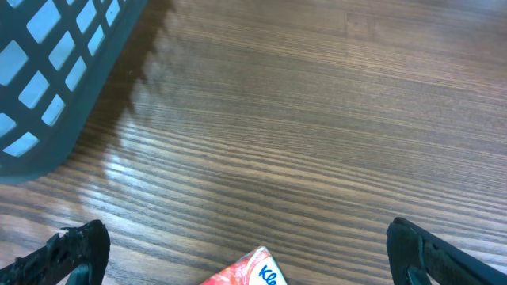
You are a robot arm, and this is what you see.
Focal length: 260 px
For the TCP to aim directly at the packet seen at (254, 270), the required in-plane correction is 0 centimeters to the right and 7 centimeters down.
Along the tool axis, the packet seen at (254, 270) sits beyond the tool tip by 4 centimeters.
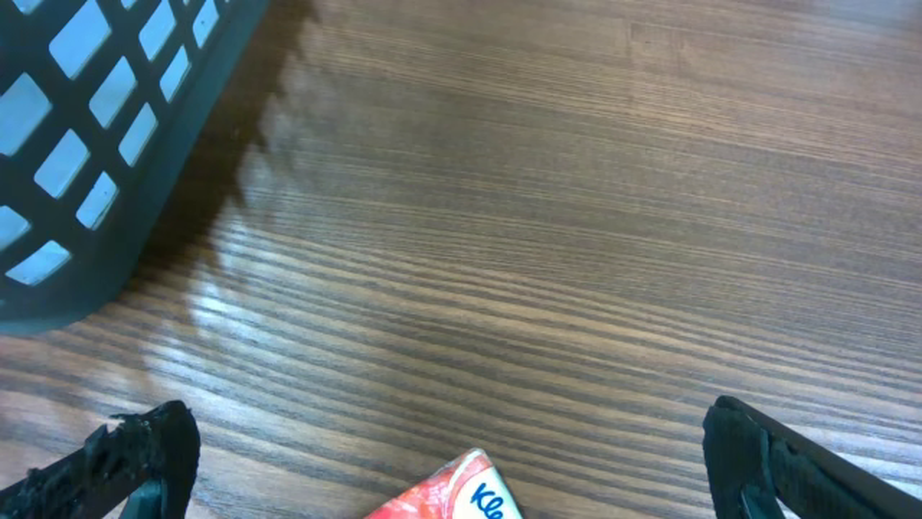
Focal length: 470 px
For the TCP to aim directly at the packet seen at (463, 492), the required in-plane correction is 0 centimeters to the right and 7 centimeters down.
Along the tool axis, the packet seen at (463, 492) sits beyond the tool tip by 4 centimeters.
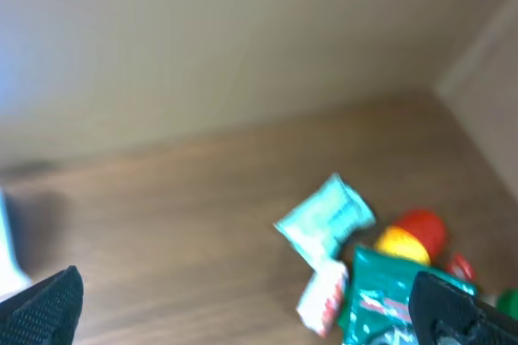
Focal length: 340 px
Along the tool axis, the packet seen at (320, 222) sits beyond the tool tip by 31 centimeters.
